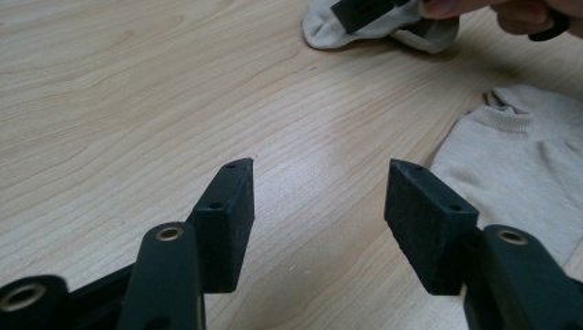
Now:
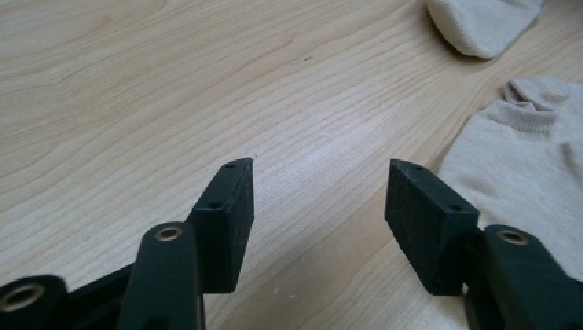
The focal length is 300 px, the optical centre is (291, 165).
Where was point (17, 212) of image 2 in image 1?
[59, 200]
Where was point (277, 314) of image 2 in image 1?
[294, 286]
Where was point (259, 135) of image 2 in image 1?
[272, 135]
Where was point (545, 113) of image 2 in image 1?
[522, 116]
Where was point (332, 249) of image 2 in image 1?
[340, 232]
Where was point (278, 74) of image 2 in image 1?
[287, 82]
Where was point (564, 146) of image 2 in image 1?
[540, 144]
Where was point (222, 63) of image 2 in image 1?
[236, 73]
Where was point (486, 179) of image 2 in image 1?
[473, 172]
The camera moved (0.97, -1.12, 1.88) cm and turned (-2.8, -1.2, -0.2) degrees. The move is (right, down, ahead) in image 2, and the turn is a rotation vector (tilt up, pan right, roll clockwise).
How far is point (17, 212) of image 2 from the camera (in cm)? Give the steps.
Match in image 1: (59, 200)
Lens distortion: small
Without the rotation = (59, 200) rotated by (2.8, 1.2, 0.2) degrees = (70, 184)
Shift in x = 70 - 17 = 53 px
Pixels from centre = 70 - 291 = -221 px
Depth = (focal length × move right - pixels from centre × move ahead) / shift = (300 × 0.97 - (-221) × 1.88) / 53 = (291 - (-415.48)) / 53 = 706.48 / 53 = 13.3 cm
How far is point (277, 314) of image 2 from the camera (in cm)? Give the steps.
Match in image 1: (294, 286)
Lens distortion: small
Without the rotation = (294, 286) rotated by (2.8, 1.2, 0.2) degrees = (300, 269)
Shift in y = 269 - 314 = -45 px
Pixels from centre = 269 - 165 = 104 px
Depth = (focal length × move down - pixels from centre × move ahead) / shift = (300 × (-1.12) - 104 × 1.88) / (-45) = (-336 - 195.52) / (-45) = -531.52 / (-45) = 11.8 cm
